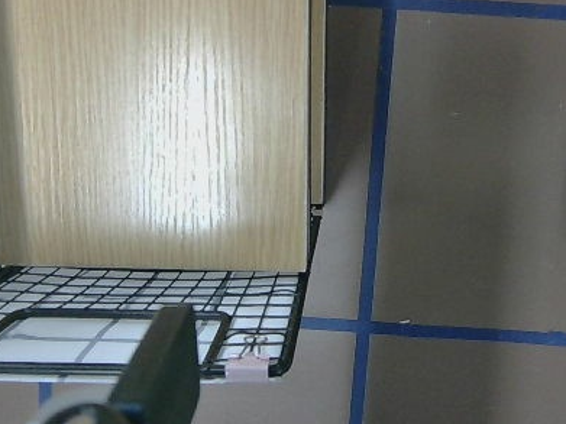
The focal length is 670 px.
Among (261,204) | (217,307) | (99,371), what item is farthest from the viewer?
(261,204)

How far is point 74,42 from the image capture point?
1.374ft

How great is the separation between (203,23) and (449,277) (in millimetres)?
246

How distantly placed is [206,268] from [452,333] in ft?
0.608

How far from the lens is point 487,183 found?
0.466 metres

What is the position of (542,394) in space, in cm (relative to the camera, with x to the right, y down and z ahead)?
(19.2, 13.5, 49.2)

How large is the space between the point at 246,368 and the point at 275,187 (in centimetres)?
15.4

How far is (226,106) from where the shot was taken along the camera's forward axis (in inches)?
17.24

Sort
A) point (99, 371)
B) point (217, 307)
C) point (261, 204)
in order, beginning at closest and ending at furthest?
point (99, 371) < point (217, 307) < point (261, 204)

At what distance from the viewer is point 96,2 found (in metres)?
0.413

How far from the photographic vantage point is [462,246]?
477 mm

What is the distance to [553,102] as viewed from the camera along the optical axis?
0.450 meters

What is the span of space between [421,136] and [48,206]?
9.94 inches

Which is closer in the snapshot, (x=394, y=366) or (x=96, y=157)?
(x=96, y=157)

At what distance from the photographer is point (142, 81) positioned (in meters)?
0.423

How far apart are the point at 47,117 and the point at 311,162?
17.1cm

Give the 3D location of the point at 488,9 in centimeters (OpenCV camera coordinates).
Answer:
(14.2, -14.0, 44.3)

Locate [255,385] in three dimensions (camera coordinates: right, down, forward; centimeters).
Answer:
(-1.9, 12.8, 51.1)

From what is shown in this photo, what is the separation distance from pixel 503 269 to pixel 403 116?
0.437 feet

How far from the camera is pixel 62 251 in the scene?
454 millimetres

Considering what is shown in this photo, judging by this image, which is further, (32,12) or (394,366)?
(394,366)

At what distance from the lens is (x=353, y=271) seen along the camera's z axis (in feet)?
1.598

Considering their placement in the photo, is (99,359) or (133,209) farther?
(133,209)
